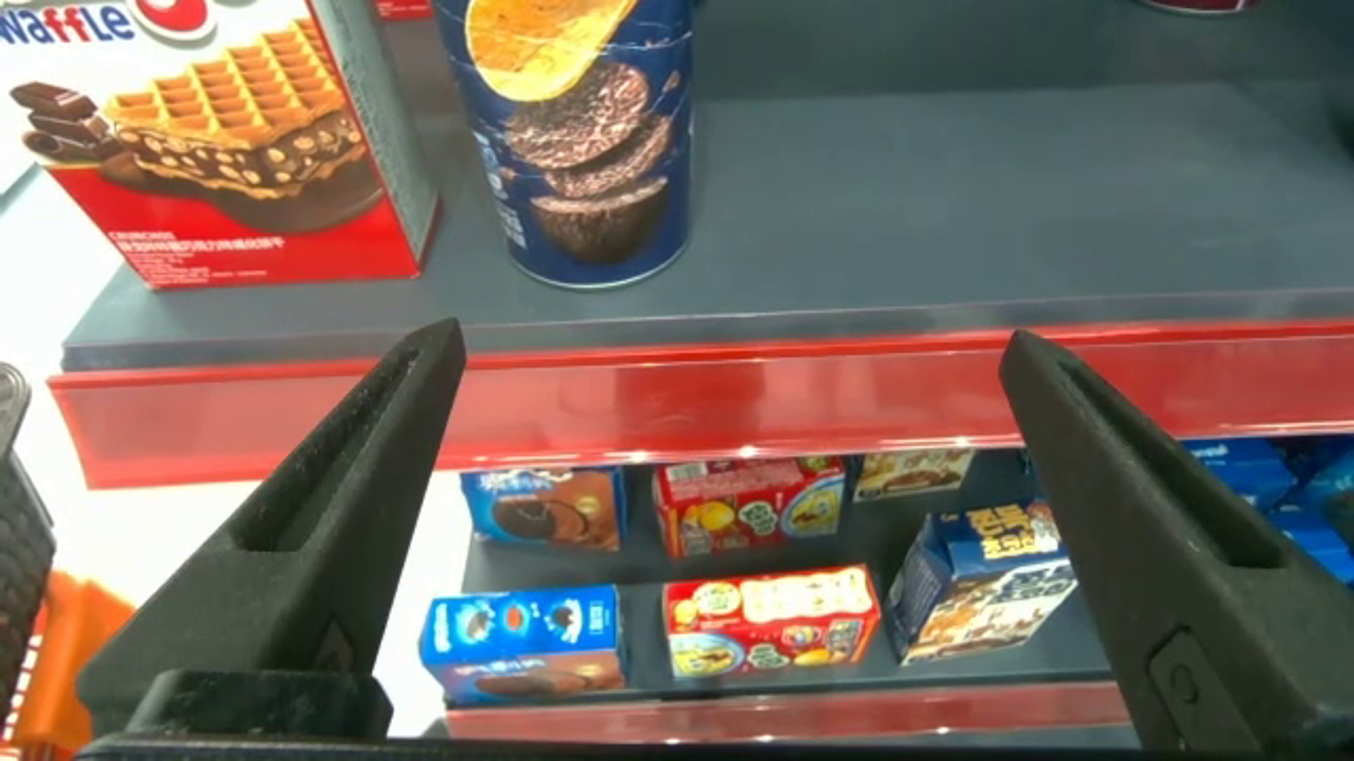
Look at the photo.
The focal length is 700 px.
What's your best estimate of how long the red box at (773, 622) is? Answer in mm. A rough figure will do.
About 145 mm.
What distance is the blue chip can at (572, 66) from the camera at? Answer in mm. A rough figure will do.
About 181 mm.
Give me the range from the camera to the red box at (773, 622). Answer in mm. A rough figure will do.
About 475 mm.
